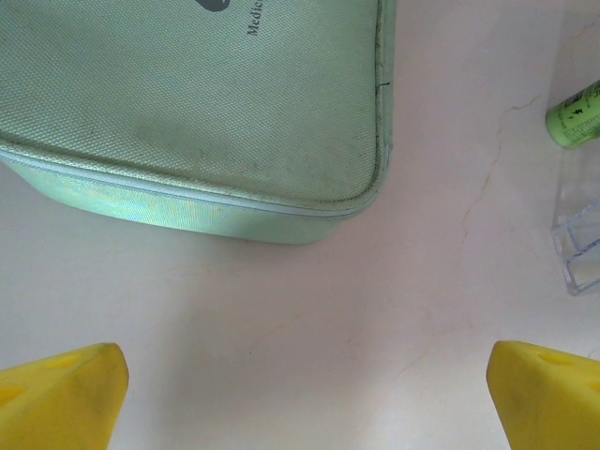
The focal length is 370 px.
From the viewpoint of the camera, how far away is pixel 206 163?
179 millimetres

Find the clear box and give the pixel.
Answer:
(581, 247)

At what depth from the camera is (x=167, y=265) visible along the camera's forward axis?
248 mm

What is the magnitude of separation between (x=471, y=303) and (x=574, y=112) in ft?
0.728

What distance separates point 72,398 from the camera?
7.5cm

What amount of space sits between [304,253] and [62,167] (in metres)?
0.164

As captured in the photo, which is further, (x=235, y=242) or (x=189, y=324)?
(x=235, y=242)

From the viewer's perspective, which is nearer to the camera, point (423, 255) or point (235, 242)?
point (235, 242)

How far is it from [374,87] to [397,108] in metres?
0.124

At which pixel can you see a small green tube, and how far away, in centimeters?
[576,113], 35.6 centimeters

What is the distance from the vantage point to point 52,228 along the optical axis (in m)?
0.235

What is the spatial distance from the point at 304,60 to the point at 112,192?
0.424 feet

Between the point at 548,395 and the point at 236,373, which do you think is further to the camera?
the point at 236,373

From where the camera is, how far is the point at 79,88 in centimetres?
17.1

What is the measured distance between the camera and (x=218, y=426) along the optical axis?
23.2cm

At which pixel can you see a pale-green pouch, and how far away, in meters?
(196, 94), 0.187 meters

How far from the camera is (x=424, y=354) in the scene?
0.282 metres

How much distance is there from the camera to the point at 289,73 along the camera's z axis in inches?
8.09

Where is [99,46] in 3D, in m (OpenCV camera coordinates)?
(-0.099, -0.088, 0.179)

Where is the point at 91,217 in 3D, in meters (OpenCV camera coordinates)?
(-0.139, -0.004, 0.243)
